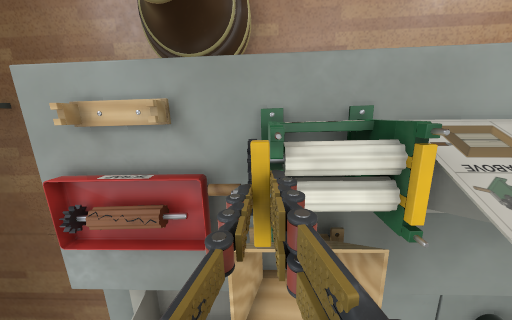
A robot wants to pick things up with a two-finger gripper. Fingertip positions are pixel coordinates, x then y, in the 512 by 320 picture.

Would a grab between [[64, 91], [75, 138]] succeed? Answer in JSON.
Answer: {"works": false, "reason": "off_balance"}

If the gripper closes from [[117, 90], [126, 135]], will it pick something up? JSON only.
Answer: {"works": true}

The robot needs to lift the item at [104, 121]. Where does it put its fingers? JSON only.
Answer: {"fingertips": [[117, 94], [123, 131]]}

